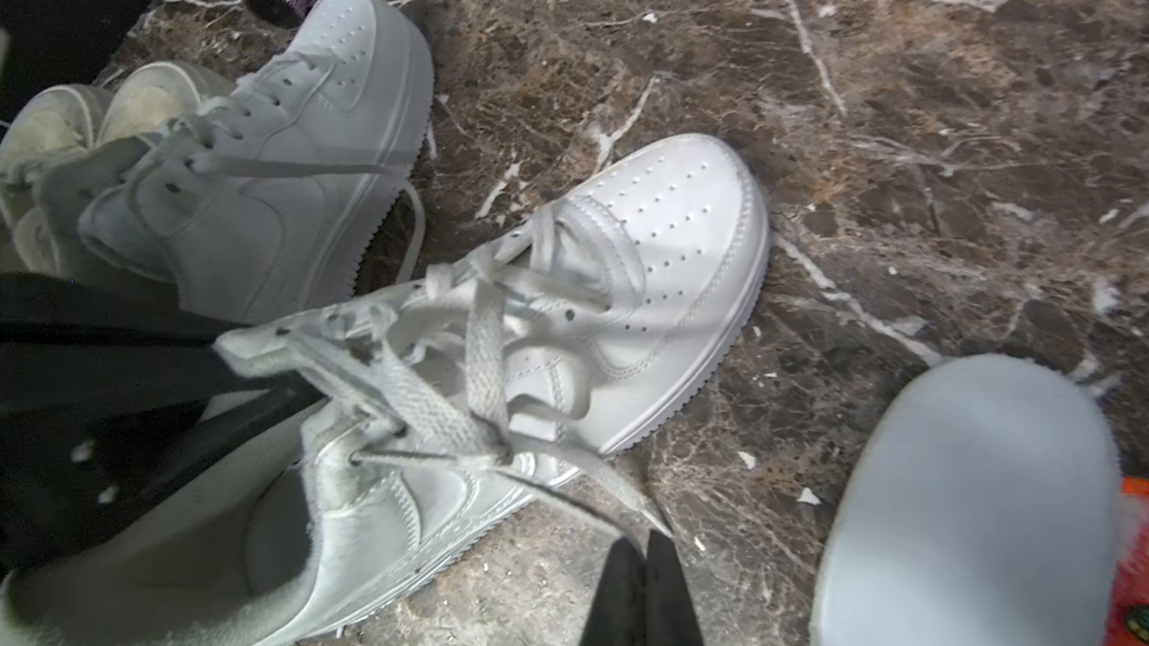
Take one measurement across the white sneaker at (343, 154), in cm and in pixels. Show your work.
Actual span ≈ 17.5 cm
Edges: (179, 293), (433, 80)
Span in pixels = √((433 − 179)² + (293 − 80)²) = 331 px
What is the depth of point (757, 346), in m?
0.219
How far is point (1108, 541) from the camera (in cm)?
15.7
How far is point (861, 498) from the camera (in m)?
0.184
